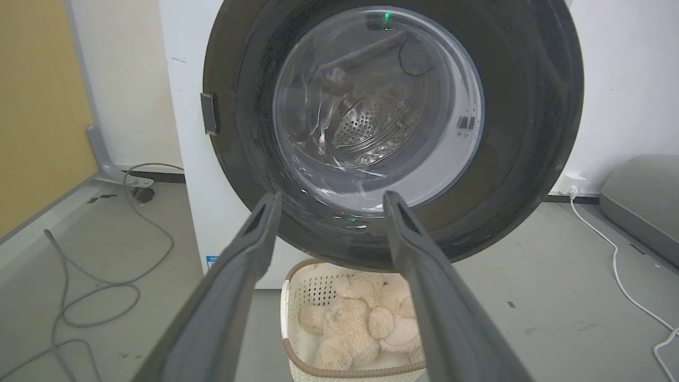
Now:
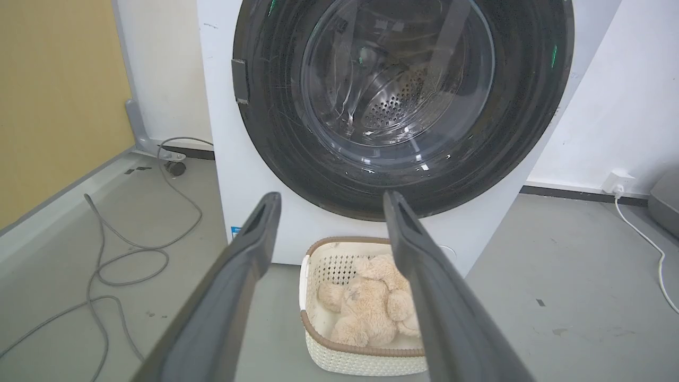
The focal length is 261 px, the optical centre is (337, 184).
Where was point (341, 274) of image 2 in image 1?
[322, 294]
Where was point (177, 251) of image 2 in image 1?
[148, 284]
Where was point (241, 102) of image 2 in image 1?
[211, 134]
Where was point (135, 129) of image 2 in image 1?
[97, 155]
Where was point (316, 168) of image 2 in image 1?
[291, 195]
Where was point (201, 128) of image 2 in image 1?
[169, 153]
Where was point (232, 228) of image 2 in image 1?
[207, 257]
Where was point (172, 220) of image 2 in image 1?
[141, 251]
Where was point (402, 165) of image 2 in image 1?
[377, 184]
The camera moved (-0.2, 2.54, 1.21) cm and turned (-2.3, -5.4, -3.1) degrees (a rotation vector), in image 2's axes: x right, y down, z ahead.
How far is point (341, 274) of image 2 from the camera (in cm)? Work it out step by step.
In image 1: (322, 294)
Lens distortion: small
With the camera's turn undone = (322, 294) rotated by (2.3, 5.4, 3.1) degrees = (341, 281)
Parallax in y = 281 - 274 = 7 px, too small to triangulate
Depth: about 63.3 cm
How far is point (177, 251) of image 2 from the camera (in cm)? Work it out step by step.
In image 1: (148, 284)
Lens distortion: small
With the camera's turn undone = (148, 284) rotated by (2.3, 5.4, 3.1) degrees = (181, 258)
Parallax in y = 258 - 251 = 7 px, too small to triangulate
Depth: about 70.9 cm
